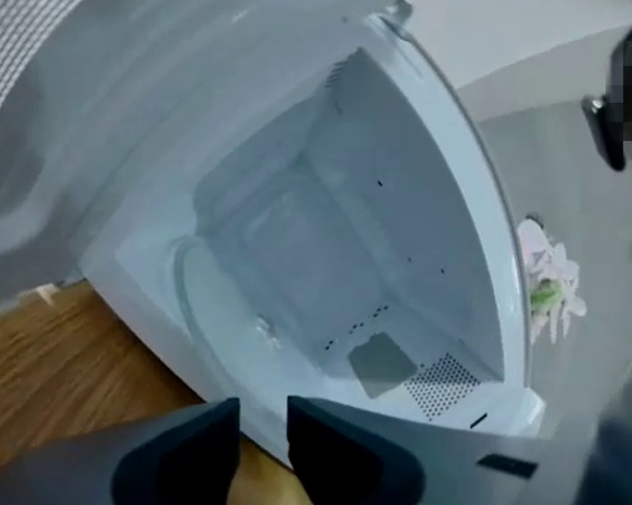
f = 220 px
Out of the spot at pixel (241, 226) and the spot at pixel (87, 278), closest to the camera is the spot at pixel (87, 278).
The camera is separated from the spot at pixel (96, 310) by 90 mm.
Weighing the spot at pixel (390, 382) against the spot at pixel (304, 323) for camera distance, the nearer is the spot at pixel (390, 382).
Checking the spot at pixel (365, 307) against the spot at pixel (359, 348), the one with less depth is the spot at pixel (359, 348).
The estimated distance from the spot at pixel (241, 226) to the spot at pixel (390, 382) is 287 mm.
